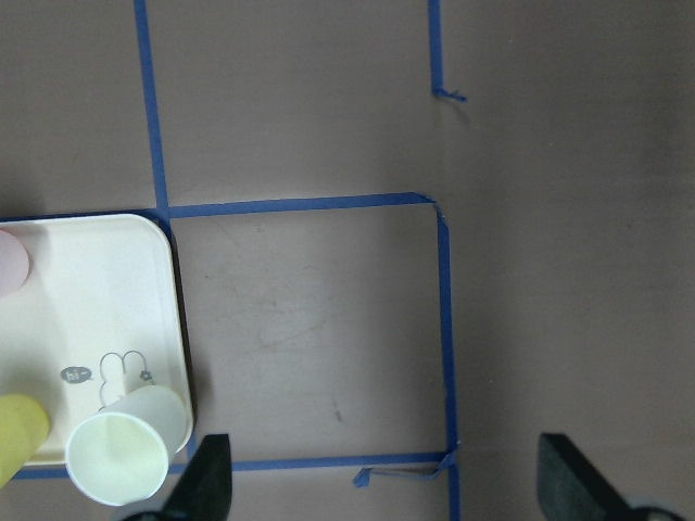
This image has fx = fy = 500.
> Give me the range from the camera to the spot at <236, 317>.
438 mm
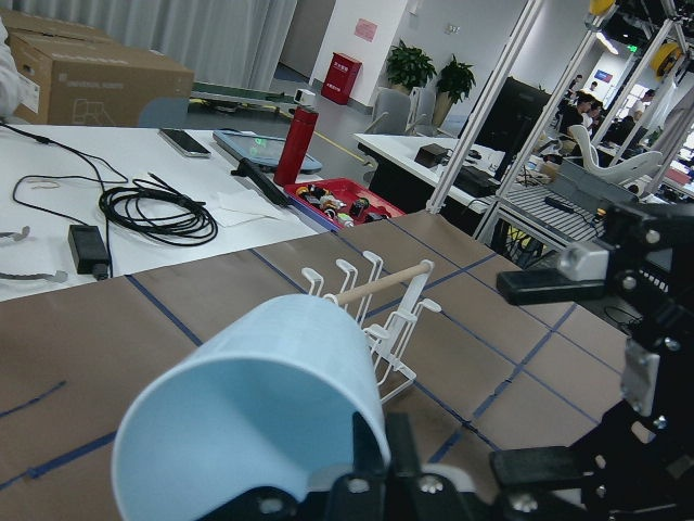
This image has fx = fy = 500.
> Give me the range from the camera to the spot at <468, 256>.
1271 mm
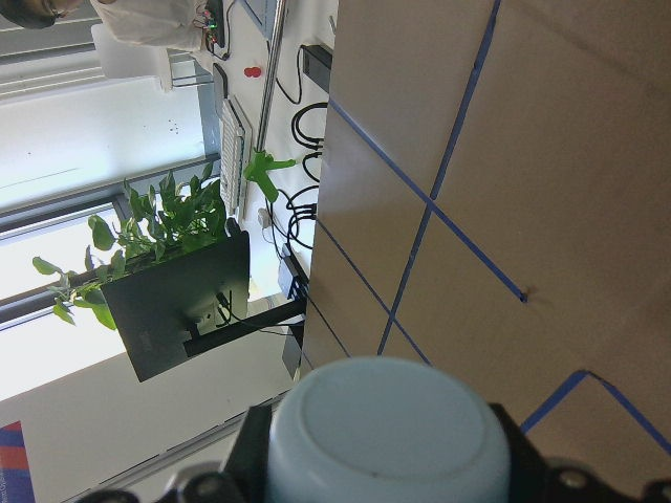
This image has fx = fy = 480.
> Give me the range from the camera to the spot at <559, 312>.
466 mm
